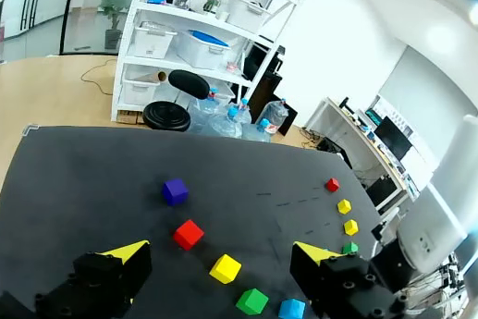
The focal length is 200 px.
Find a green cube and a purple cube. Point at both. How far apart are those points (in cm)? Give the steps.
Green cube: at (253, 300), depth: about 22.6 cm
Purple cube: at (176, 191), depth: about 30.2 cm
Gap across the image: about 18.8 cm
Depth gap = 30.2 - 22.6 = 7.6 cm
Straight-line distance = sqrt(gap across the image^2 + depth gap^2) = sqrt(18.8^2 + 7.6^2) = 20.3 cm
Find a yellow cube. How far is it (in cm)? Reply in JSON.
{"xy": [225, 271], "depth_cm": 24.4}
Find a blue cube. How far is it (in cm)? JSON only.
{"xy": [292, 308], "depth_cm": 23.4}
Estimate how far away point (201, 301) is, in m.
0.227
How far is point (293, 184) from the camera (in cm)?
49.9
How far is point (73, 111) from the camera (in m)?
1.306
